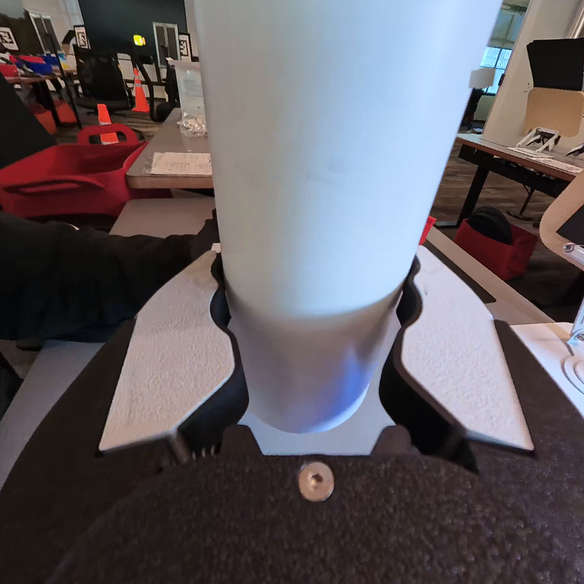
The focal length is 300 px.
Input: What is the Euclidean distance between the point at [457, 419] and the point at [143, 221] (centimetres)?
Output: 75.1 cm
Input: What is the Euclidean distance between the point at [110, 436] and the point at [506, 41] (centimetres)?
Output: 679.9 cm
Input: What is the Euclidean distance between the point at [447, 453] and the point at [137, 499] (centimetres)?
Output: 5.8 cm
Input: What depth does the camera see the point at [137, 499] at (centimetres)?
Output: 5.2 cm
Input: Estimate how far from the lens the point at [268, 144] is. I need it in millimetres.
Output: 66 mm
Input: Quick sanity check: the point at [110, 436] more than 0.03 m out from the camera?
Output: yes
